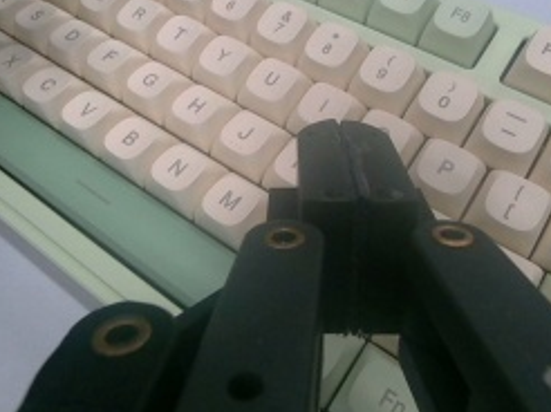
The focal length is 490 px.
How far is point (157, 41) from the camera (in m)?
0.159
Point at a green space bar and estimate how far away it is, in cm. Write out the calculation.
Pixel: (180, 260)
Opposite edges: (75, 222), (111, 171)
Apparent size = √((111 − 75)² + (222 − 171)²) = 62 px
Actual size ≈ 1.7 cm
Depth = focal length × actual size ÷ apparent size = 490 × 1.7 ÷ 62 = 13.4 cm
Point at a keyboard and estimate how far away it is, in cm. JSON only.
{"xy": [108, 97], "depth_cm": 15.2}
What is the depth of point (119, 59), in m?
0.156
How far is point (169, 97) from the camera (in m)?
0.148
